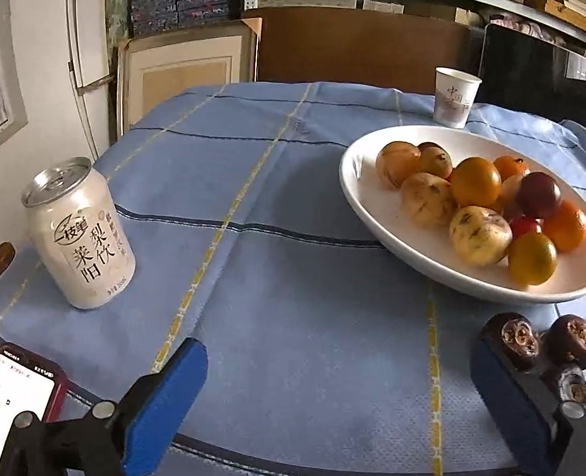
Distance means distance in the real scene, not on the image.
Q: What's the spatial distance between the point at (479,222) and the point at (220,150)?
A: The distance is about 28.7 cm.
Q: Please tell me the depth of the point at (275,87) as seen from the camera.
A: 56.2 cm from the camera.
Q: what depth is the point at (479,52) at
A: Estimated at 99.3 cm.
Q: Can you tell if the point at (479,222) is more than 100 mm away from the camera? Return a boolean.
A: true
